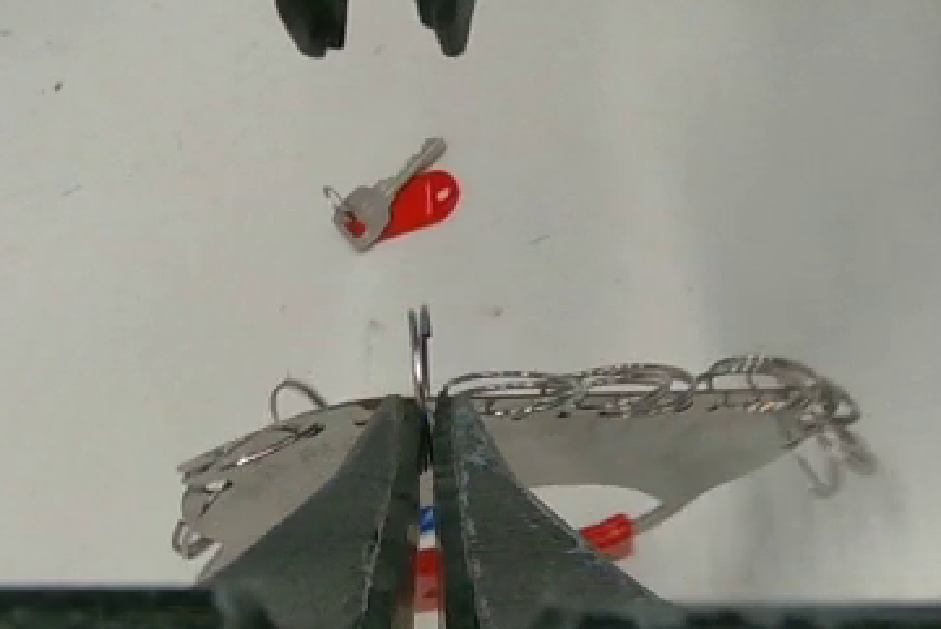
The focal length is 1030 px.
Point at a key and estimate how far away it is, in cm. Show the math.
Pixel: (366, 207)
Edge pixels: (342, 233), (442, 153)
Apparent span = √((442 - 342)² + (233 - 153)²) = 128 px
Real span ≈ 4.9 cm
Distance from the camera = focal length · real span / apparent span = 1030 · 4.9 / 128 = 39.4 cm
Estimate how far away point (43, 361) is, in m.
0.459
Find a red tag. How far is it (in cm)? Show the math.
Pixel: (423, 204)
Edge pixels: (390, 236), (451, 175)
Apparent span = √((451 - 390)² + (236 - 175)²) = 86 px
Real span ≈ 3.2 cm
Distance from the camera = focal length · real span / apparent span = 1030 · 3.2 / 86 = 38.3 cm
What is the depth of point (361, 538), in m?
0.092
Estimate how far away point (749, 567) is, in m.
0.281
